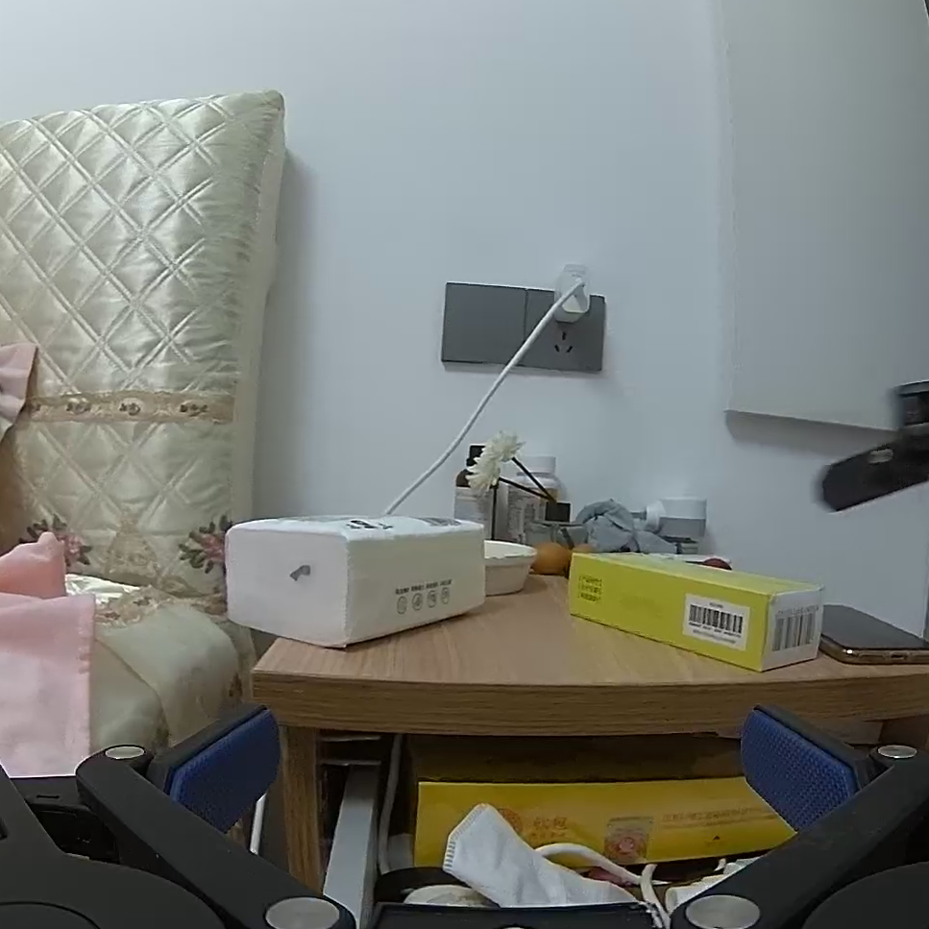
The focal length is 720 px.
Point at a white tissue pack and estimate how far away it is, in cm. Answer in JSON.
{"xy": [355, 576], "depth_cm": 33.1}
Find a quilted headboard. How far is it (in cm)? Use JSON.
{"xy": [29, 293], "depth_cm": 53.0}
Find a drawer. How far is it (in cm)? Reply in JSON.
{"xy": [586, 812], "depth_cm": 33.1}
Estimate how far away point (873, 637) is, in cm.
37.6
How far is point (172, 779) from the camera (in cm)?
9.7
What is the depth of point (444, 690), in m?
0.297
